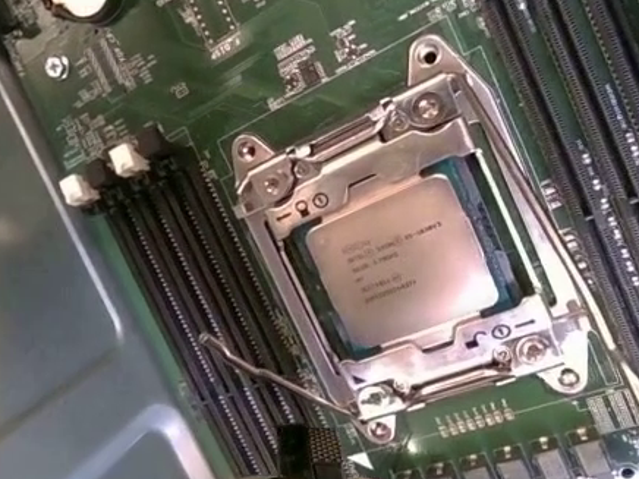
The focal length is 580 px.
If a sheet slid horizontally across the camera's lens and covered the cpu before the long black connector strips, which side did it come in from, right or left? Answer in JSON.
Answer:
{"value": "right"}
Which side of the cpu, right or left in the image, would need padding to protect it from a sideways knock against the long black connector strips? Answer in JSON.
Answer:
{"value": "left"}
